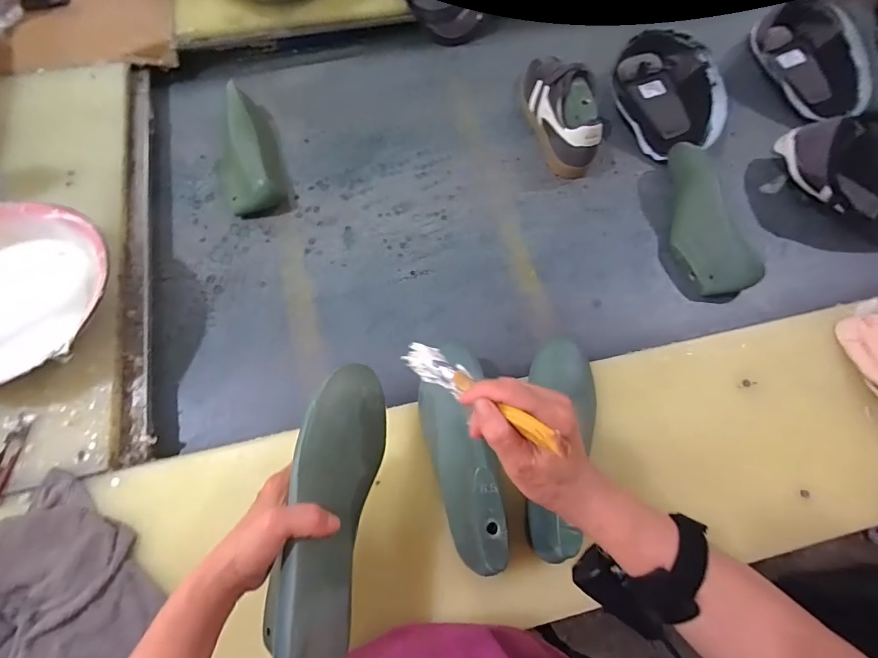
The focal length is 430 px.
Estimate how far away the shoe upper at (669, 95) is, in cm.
76.6
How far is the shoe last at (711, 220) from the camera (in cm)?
69.1
